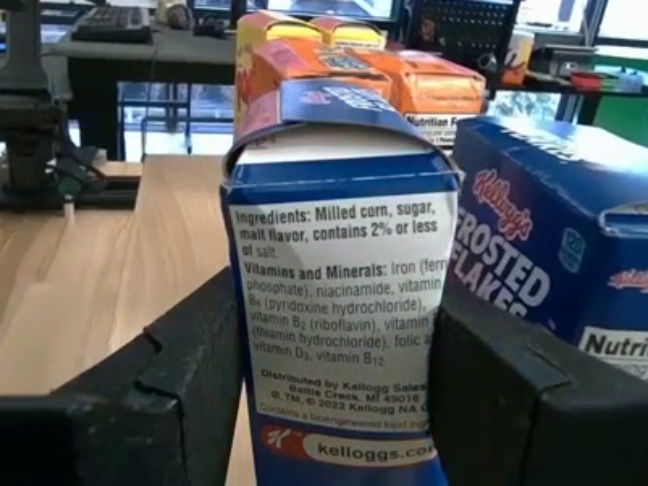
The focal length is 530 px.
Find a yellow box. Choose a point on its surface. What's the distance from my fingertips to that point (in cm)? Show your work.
Where the fingertips would meet: pixel (331, 284), depth: about 10.9 cm
Yellow box: pixel (346, 33), depth: about 36.8 cm
Forward = object depth - fingertip depth = 36.8 - 10.9 = 25.9 cm
Right of the fingertips: about 3.6 cm
Down from the fingertips: about -13.3 cm
Distance = sqrt(forward^2 + right^2 + down^2) = sqrt(25.9^2 + 3.6^2 + (-13.3)^2) = 29.3 cm
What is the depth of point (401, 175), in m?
0.081
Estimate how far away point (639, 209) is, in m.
0.092
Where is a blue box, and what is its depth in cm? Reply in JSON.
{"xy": [619, 246], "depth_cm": 8.9}
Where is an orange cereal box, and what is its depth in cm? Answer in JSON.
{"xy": [290, 58], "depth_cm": 22.3}
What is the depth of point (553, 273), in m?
0.102
